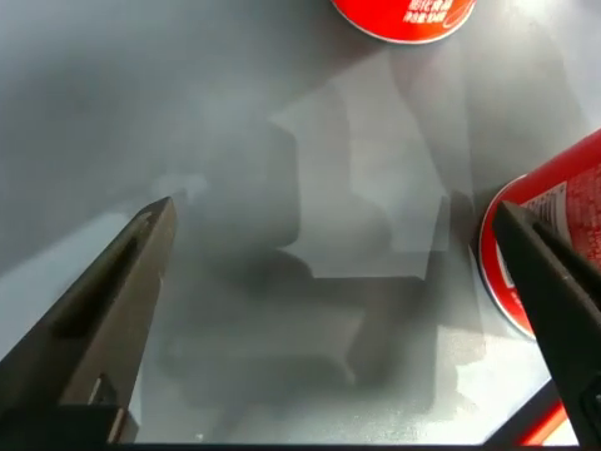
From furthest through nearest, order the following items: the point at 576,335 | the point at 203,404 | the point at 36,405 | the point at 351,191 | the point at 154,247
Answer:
the point at 351,191 > the point at 203,404 > the point at 154,247 > the point at 576,335 > the point at 36,405

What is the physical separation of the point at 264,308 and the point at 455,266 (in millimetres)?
73

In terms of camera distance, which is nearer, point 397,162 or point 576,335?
point 576,335

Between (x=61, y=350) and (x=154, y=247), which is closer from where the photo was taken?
(x=61, y=350)

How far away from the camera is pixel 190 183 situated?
0.16 metres

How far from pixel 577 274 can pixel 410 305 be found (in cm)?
6.2

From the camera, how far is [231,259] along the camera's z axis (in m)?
0.15

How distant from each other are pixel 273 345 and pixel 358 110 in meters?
0.10

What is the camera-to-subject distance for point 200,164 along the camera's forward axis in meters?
0.16

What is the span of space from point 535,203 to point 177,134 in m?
0.13

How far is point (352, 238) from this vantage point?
0.15 m

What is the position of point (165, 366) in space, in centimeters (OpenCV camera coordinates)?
(-4.5, 4.8, 13.8)

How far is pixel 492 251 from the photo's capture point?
14.4 centimetres

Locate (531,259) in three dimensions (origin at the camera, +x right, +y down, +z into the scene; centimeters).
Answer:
(6.0, 0.9, 10.5)

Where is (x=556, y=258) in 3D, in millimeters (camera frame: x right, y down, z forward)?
(62, 8, 98)

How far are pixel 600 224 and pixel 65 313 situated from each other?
12.2 cm

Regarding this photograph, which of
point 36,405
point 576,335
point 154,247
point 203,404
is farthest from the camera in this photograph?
point 203,404

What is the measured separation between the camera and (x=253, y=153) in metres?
0.16

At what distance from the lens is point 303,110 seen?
0.551 ft

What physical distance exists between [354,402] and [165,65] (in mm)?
149

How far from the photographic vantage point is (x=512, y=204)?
0.393 ft

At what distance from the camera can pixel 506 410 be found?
5.55 inches

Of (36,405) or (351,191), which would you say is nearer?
(36,405)
